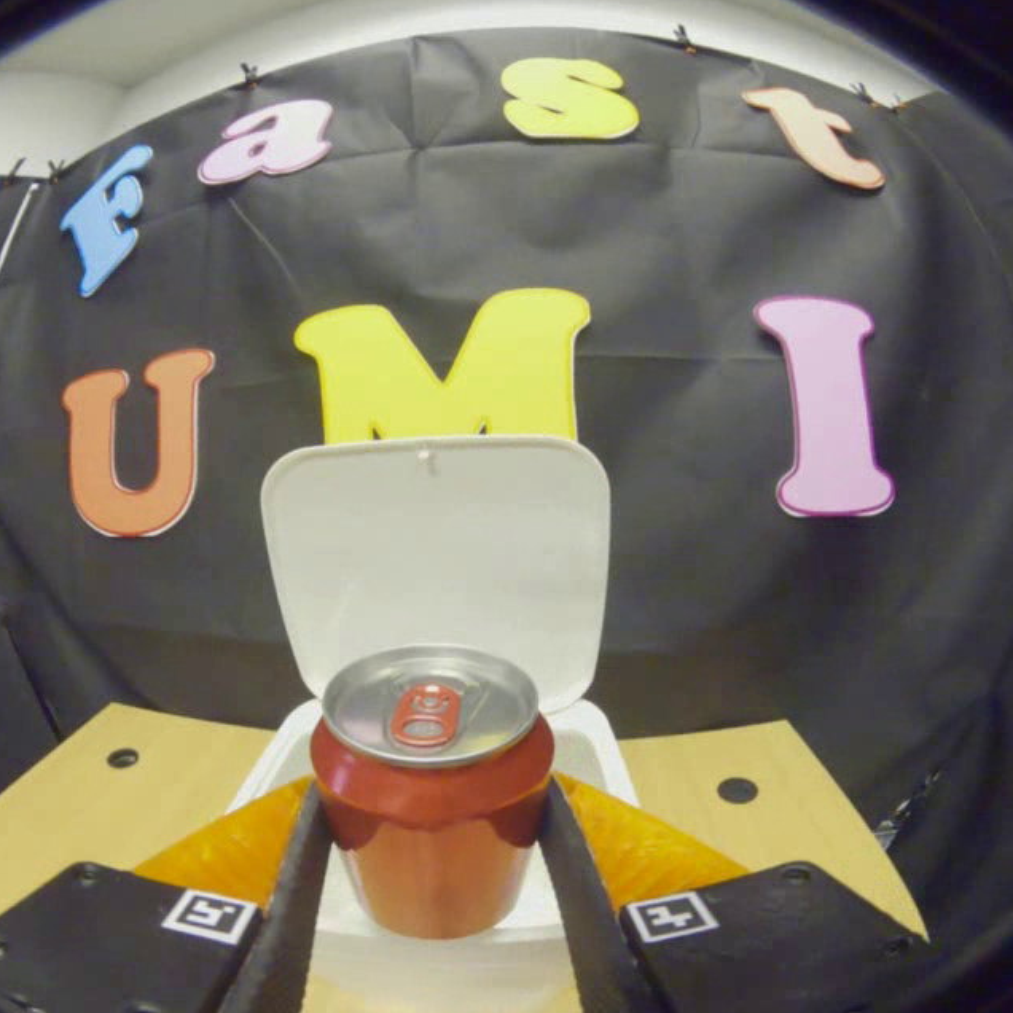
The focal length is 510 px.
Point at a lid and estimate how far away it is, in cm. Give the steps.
Position in the image: (437, 535)
Endpoints: (273, 572), (606, 572)
Size in pixels = 606 − 273 = 333 px
Actual size ≈ 19.2 cm
Distance from the camera = focal length × actual size / size in pixels = 510 × 19.2 / 333 = 29.4 cm
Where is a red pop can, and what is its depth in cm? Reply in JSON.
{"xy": [430, 746], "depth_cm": 10.6}
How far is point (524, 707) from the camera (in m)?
0.117
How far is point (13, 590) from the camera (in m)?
0.711
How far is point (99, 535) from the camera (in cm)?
67.6
